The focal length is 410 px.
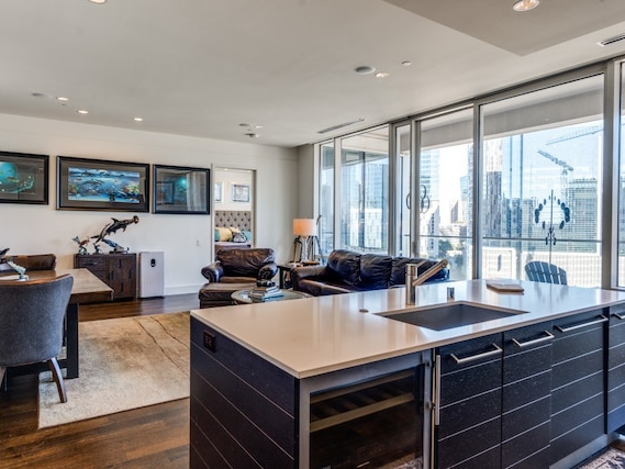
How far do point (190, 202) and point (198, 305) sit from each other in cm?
221

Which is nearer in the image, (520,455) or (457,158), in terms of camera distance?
(520,455)

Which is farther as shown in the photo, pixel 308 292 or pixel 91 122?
pixel 91 122

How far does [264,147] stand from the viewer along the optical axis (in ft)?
27.6

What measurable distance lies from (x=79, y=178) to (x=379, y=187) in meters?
4.89

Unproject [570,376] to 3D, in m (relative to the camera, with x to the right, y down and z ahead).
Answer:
(1.29, 0.71, 2.06)

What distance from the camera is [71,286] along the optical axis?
114 inches

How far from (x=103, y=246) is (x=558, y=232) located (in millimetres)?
6671

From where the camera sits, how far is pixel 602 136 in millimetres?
4102

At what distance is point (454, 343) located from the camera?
154cm

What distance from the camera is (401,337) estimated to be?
60.3 inches

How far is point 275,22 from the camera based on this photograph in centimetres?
320

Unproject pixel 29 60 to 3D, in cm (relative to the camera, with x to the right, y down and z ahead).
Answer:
(-275, -169, 398)

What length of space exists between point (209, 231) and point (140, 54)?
14.3 feet

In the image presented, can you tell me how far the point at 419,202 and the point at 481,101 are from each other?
1.59m

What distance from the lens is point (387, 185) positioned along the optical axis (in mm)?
6575

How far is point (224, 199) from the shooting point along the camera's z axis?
1087 cm

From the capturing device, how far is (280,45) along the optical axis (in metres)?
3.61

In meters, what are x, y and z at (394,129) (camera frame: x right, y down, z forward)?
(1.28, -1.64, 6.40)

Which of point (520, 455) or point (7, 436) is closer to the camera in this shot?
point (520, 455)

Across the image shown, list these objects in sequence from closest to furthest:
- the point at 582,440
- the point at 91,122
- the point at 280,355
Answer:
the point at 280,355, the point at 582,440, the point at 91,122

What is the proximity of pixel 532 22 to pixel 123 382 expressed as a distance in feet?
12.8

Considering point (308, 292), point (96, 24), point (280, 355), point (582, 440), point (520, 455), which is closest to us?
point (280, 355)
